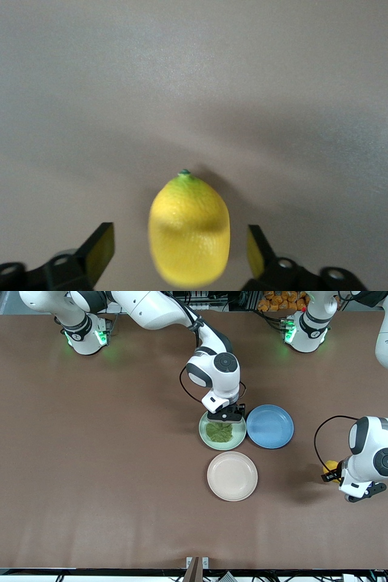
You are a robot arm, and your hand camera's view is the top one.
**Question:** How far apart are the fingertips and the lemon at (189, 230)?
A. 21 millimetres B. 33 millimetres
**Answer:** A

